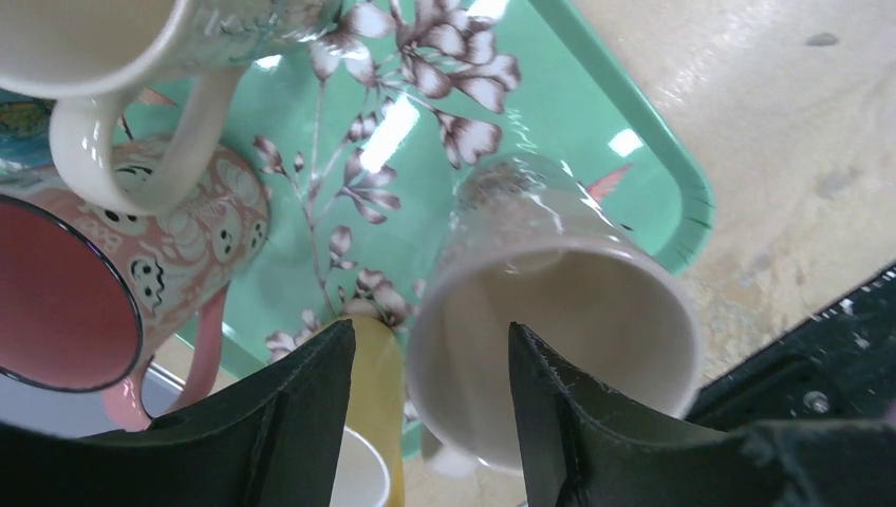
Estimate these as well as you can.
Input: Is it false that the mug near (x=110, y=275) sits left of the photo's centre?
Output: No
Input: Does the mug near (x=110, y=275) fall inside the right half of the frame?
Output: No
